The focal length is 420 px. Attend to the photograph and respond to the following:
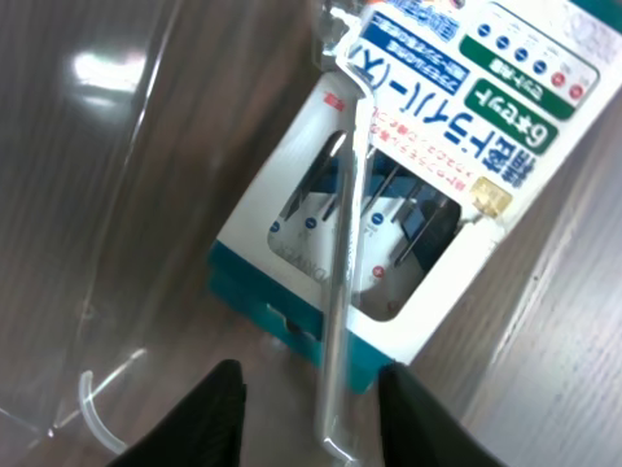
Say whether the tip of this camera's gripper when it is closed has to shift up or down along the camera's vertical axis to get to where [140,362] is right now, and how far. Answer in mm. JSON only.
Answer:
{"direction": "down", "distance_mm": 23}

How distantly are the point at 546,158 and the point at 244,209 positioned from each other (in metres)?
0.095

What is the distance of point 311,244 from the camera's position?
0.141m

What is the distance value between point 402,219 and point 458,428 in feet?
0.262

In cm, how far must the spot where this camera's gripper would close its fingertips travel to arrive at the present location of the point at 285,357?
8.0

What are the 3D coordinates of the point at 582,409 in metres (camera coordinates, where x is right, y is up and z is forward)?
(0.102, -0.066, 0.156)

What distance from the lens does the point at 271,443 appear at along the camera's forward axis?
0.178 m

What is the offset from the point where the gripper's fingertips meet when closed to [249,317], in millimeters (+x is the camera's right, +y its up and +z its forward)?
(-21, 4, 54)

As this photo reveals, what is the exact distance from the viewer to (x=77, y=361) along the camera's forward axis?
189 millimetres

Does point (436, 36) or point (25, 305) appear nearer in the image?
point (436, 36)

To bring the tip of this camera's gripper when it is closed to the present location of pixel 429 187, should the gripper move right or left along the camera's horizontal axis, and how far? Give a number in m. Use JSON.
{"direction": "right", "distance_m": 0.037}

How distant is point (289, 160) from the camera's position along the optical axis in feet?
0.456

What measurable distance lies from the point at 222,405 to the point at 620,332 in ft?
0.491

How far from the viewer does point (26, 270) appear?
0.620ft

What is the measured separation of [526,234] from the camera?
15.3 centimetres

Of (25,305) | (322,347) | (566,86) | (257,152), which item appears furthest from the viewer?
(25,305)

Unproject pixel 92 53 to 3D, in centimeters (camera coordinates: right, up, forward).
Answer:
(-9.0, 7.4, 17.3)

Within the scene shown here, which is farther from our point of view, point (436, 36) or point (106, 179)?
point (106, 179)

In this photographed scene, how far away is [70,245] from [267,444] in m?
0.121

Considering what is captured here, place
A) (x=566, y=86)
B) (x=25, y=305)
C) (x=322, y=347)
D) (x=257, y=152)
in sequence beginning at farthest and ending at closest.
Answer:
(x=25, y=305) > (x=257, y=152) > (x=322, y=347) > (x=566, y=86)

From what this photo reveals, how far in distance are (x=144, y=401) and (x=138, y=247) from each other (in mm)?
69

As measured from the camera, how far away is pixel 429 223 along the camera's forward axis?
13.3 cm

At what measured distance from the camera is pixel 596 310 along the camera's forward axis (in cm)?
15.1

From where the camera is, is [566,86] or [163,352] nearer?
[566,86]

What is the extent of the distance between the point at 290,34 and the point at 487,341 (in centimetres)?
13.9

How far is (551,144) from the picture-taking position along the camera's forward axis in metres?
0.123

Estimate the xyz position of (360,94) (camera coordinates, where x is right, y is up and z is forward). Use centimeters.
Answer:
(1.5, 4.3, 12.9)
